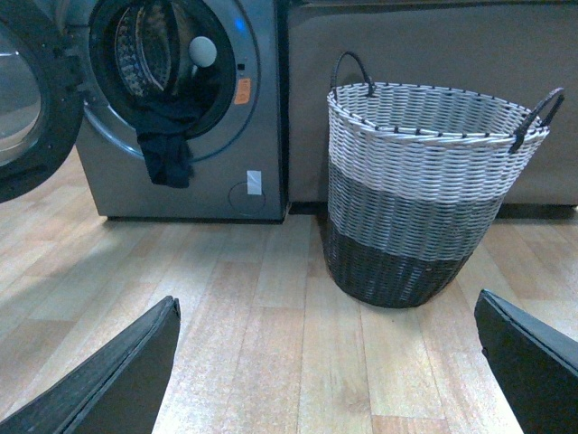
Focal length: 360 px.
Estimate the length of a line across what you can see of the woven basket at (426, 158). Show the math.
Real size: about 56.0 cm
Opposite edges: (409, 306), (447, 88)
Size in pixels = sqrt((447 - 409)^2 + (306 - 88)^2) = 221 px
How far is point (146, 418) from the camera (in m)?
0.083
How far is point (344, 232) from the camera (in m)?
0.826
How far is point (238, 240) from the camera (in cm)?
110.7
